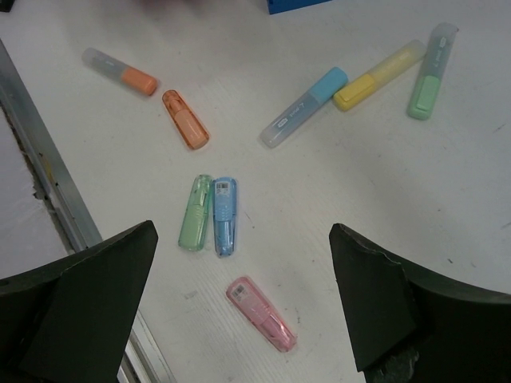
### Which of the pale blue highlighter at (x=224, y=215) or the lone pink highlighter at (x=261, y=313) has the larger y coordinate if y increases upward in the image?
the pale blue highlighter

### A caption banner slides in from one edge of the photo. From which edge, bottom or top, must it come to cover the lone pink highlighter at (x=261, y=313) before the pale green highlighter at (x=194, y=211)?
bottom

